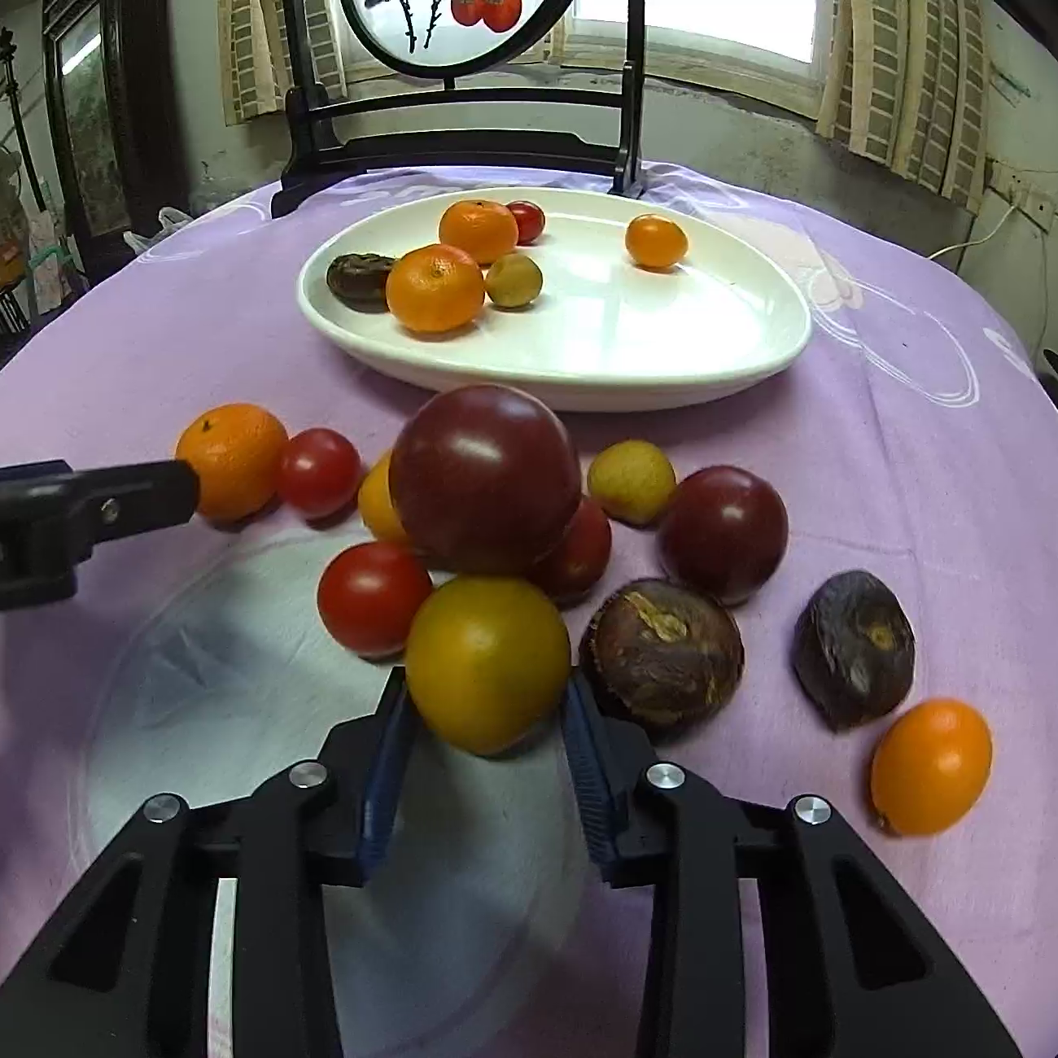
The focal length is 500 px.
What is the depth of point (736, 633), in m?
0.114
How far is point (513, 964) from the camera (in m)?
0.088
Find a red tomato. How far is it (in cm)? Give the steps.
Pixel: (373, 589)
Opposite edges: (344, 646), (397, 544)
Apparent span = sqrt((397 - 344)**2 + (646 - 544)**2) = 115 px
Real span ~ 3.0 cm
Distance = focal length * real span / apparent span = 500 * 3.0 / 115 = 13.0 cm
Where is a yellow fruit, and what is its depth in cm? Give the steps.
Pixel: (490, 640)
Opposite edges: (421, 715), (549, 601)
Apparent span = sqrt((549 - 421)**2 + (715 - 601)**2) = 171 px
Real span ~ 3.7 cm
Distance = focal length * real span / apparent span = 500 * 3.7 / 171 = 10.8 cm
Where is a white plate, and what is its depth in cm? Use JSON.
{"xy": [617, 336], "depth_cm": 21.0}
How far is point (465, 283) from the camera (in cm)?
19.0
